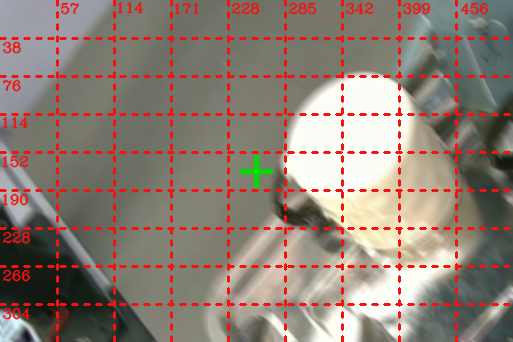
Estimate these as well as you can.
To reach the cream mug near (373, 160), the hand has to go right.
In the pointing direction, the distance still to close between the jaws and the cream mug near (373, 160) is 164 mm.
